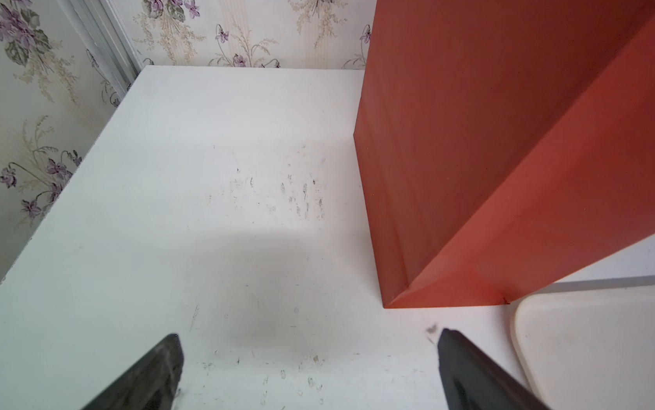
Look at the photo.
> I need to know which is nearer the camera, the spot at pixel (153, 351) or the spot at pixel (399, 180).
Looks like the spot at pixel (153, 351).
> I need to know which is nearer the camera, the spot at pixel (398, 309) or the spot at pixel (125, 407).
Looks like the spot at pixel (125, 407).
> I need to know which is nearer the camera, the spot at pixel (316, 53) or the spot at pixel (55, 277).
Looks like the spot at pixel (55, 277).
